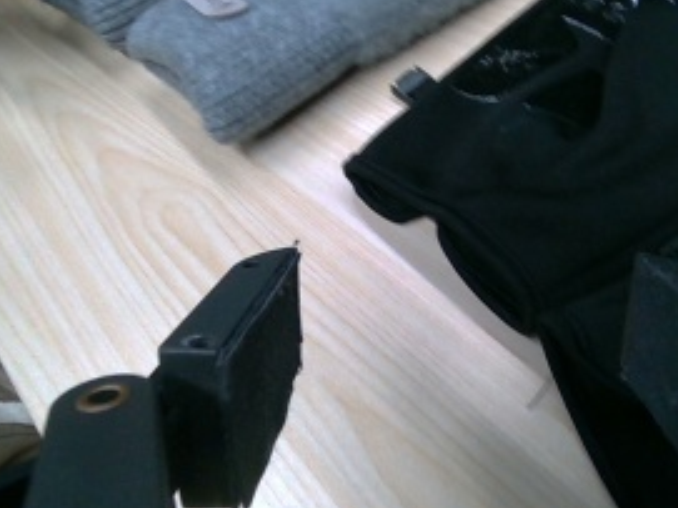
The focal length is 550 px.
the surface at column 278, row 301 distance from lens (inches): 3.4
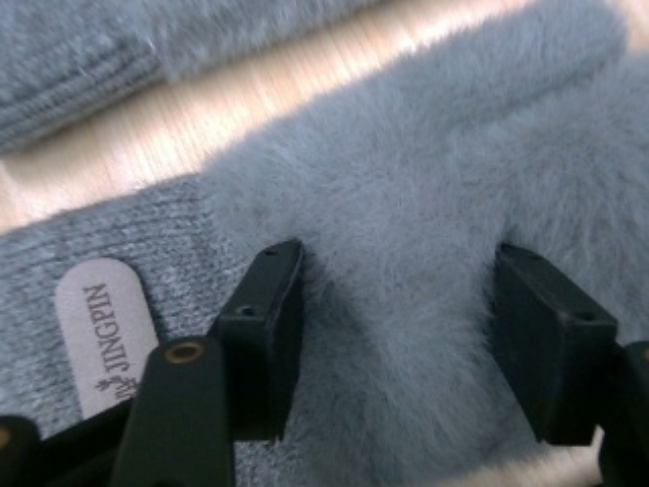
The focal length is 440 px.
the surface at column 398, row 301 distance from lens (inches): 3.8
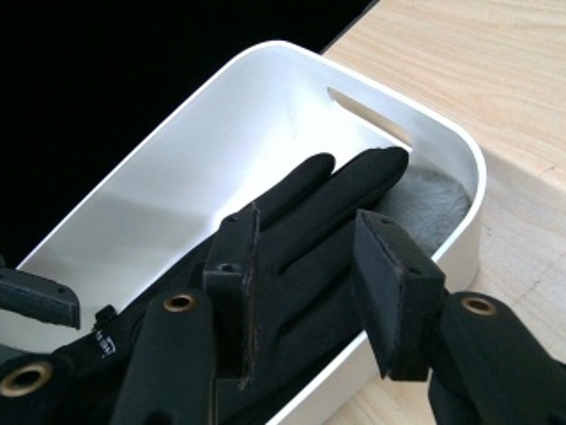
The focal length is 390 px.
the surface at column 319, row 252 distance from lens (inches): 6.4
